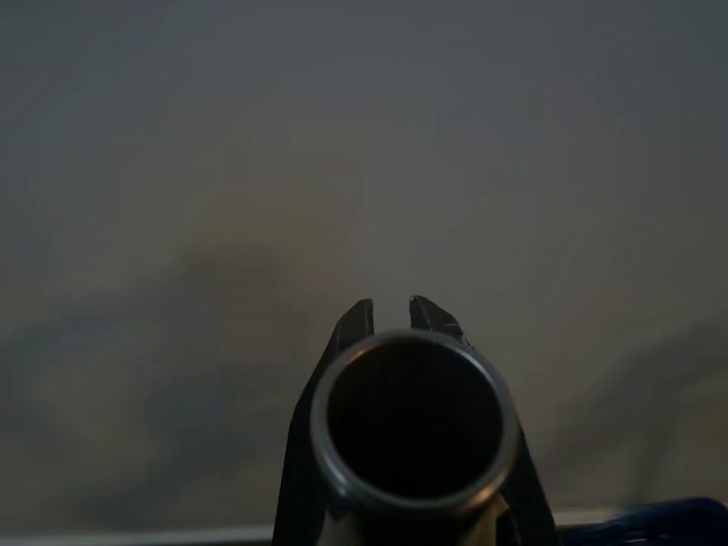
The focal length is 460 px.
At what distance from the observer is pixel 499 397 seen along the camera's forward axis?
64 mm

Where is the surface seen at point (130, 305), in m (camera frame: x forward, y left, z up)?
(0.309, 0.160, -0.021)

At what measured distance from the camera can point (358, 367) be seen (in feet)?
0.222

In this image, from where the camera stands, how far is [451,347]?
6.8 centimetres

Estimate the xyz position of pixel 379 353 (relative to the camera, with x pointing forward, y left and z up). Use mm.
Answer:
(68, -2, -12)

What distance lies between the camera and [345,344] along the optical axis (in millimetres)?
79

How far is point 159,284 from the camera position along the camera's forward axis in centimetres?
30.1

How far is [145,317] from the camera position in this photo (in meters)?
0.314

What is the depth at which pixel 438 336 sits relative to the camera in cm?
6.9

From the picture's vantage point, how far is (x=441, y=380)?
0.230 feet

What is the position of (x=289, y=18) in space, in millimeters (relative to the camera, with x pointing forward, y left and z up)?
(223, 37, 126)

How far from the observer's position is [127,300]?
30.7cm
